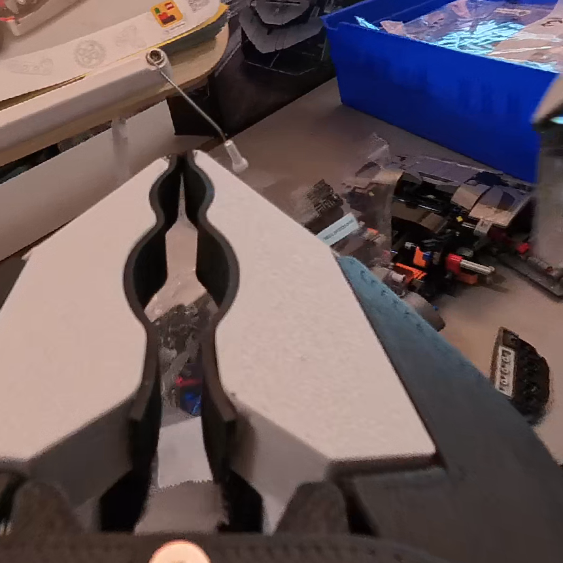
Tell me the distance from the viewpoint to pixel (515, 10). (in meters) 0.578 meters
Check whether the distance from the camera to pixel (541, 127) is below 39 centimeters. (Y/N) Y
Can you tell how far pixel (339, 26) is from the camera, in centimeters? 53.4 centimeters
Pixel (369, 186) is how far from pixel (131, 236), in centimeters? 33.1 centimeters
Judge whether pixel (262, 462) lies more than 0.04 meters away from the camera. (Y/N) Y
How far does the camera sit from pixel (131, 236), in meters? 0.097 meters
